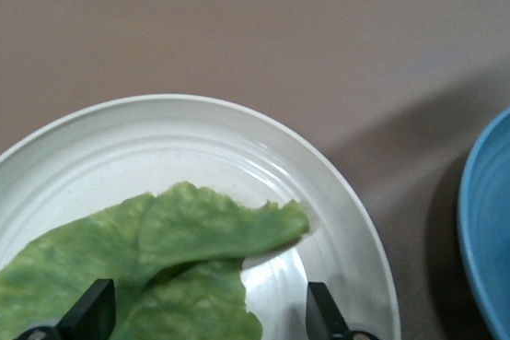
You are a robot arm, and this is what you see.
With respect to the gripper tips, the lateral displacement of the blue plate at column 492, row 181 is fifteen centimetres right.
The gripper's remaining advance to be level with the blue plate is three centimetres.
